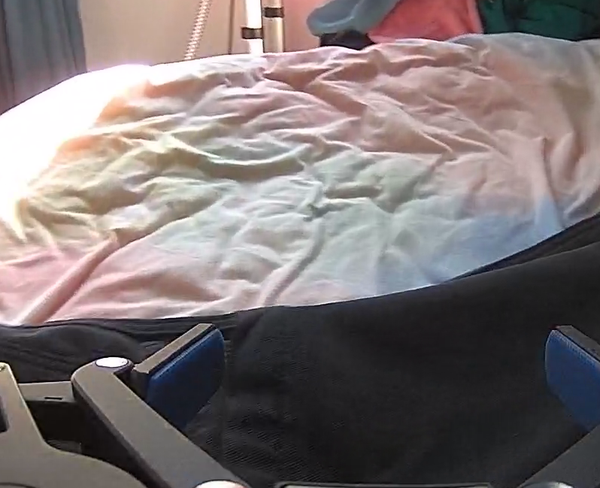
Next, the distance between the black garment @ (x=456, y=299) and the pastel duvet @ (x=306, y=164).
In the real scene, the black garment @ (x=456, y=299) and the pastel duvet @ (x=306, y=164) are separated by 25 cm, point to point.
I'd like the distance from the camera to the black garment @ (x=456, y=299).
The black garment @ (x=456, y=299) is at a depth of 30 cm.
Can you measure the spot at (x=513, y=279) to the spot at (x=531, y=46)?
The distance separating the spot at (x=513, y=279) and the spot at (x=531, y=46) is roughly 49 cm.
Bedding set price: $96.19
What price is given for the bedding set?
$96.19
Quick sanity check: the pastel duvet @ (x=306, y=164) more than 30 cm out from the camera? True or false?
true
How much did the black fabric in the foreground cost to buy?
The photo doesn't show what the black fabric cost, so I can't tell.
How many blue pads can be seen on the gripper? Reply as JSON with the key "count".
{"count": 2}
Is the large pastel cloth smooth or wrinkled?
The pastel cloth is wrinkled.
